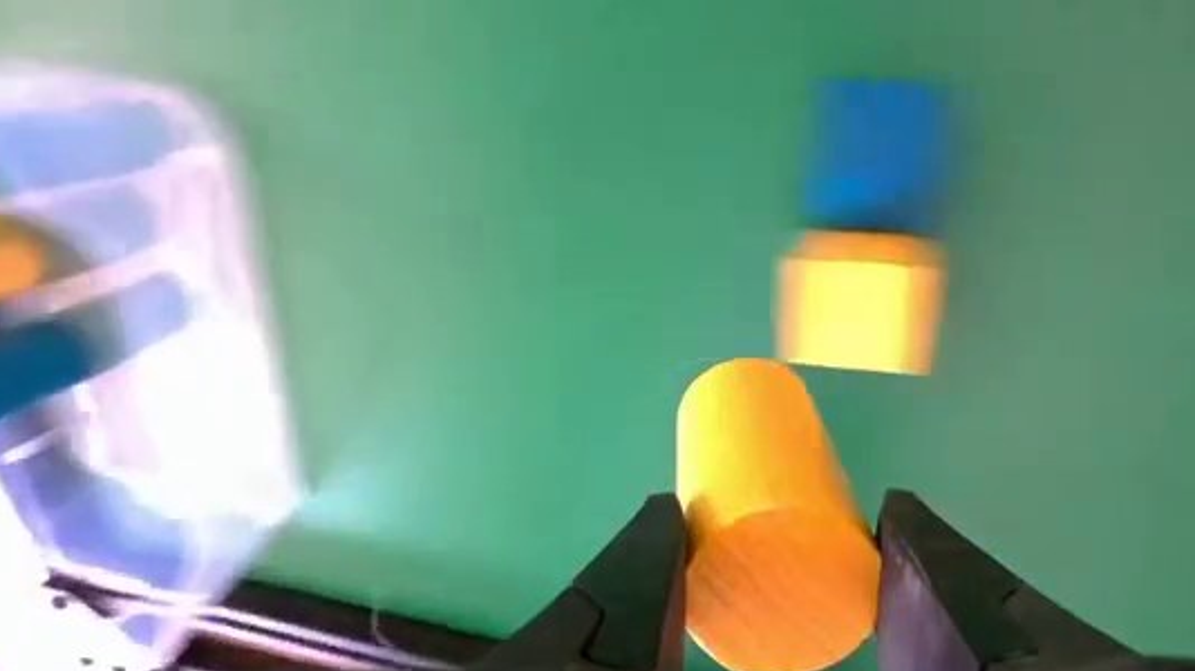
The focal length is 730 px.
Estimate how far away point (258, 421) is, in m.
0.30
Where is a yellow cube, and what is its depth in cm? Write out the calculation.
Position in the image: (860, 278)
Edge pixels: (854, 367), (866, 233)
Apparent size = √((866 - 854)² + (367 - 233)²) = 135 px
True size ≈ 3.6 cm
Distance = focal length · true size / apparent size = 730 · 3.6 / 135 = 19.5 cm
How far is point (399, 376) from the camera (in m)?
0.27
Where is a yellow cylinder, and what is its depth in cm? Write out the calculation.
Position in the image: (784, 560)
Edge pixels: (691, 524), (856, 510)
Apparent size = √((856 - 691)² + (524 - 510)²) = 166 px
True size ≈ 2.2 cm
Distance = focal length · true size / apparent size = 730 · 2.2 / 166 = 9.7 cm
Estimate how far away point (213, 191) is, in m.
0.25
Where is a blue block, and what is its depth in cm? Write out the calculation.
Position in the image: (885, 119)
Edge pixels: (818, 152), (950, 159)
Apparent size = √((950 - 818)² + (159 - 152)²) = 132 px
True size ≈ 3.5 cm
Distance = focal length · true size / apparent size = 730 · 3.5 / 132 = 19.4 cm
